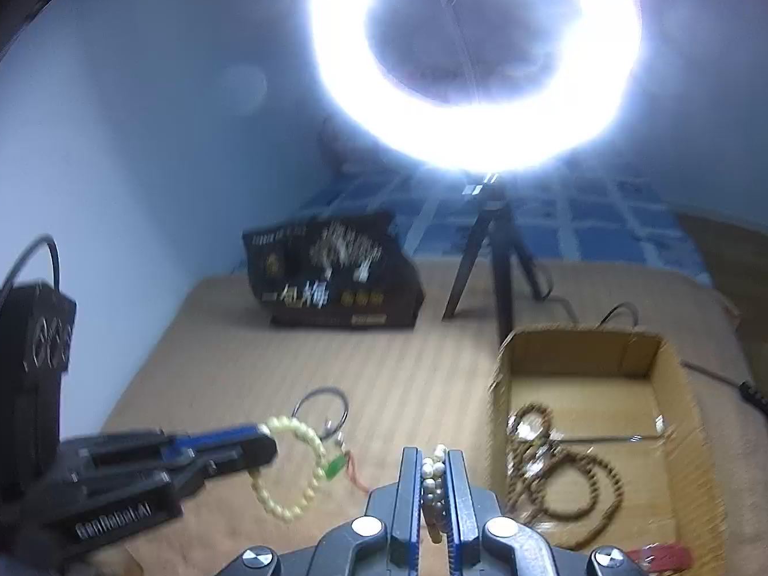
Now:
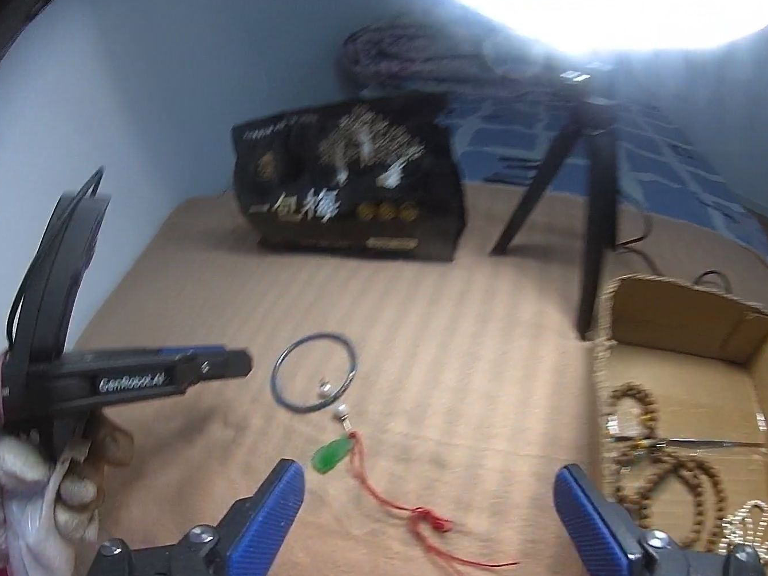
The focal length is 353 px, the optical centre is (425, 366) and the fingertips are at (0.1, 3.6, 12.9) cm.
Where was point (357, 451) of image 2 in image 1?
[350, 463]
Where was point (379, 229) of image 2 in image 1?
[358, 309]
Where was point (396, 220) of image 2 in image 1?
[369, 304]
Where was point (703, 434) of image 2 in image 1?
[599, 433]
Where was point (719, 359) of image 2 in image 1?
[621, 376]
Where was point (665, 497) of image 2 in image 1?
[562, 481]
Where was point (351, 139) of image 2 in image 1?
[332, 247]
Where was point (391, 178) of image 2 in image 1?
[362, 274]
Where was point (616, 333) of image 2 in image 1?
[525, 369]
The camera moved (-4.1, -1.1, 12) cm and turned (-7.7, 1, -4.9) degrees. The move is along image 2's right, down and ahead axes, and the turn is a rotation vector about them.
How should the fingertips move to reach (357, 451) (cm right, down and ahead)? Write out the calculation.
Same point in image 1: (350, 463)
Lens distortion: too large to triangulate
Depth by eye ≈ 21.8 cm
Right of the camera ≈ -4.4 cm
Down from the camera ≈ 5.5 cm
Offset = (right, down, depth) − fingertips = (-4.4, 5.5, 21.8) − (0.1, 3.6, 12.9) = (-4.5, 1.9, 8.9) cm
Between the fingers? no
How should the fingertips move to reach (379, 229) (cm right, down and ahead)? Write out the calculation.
Same point in image 1: (358, 309)
Lens distortion: too large to triangulate
Depth by eye ≈ 29.8 cm
Right of the camera ≈ -4.2 cm
Down from the camera ≈ -12.2 cm
Offset = (right, down, depth) − fingertips = (-4.2, -12.2, 29.8) − (0.1, 3.6, 12.9) = (-4.3, -15.8, 16.9) cm
Between the fingers? no
